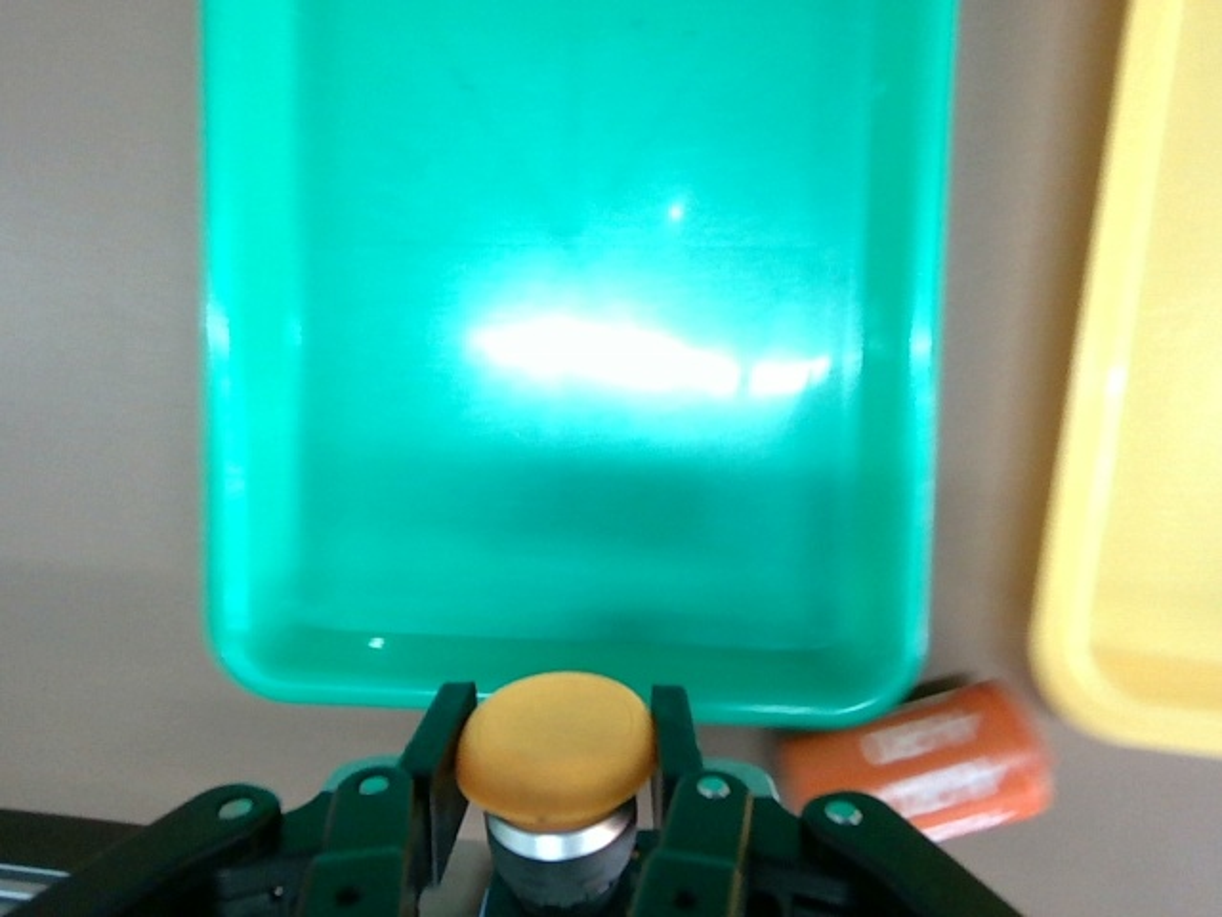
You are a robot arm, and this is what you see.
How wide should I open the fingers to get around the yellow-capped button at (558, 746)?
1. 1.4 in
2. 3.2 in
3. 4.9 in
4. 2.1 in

1

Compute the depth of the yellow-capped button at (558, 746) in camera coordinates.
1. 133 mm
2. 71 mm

1

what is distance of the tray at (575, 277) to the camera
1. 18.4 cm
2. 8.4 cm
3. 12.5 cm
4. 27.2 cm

4

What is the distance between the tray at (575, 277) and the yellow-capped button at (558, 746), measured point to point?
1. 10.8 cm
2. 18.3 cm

2

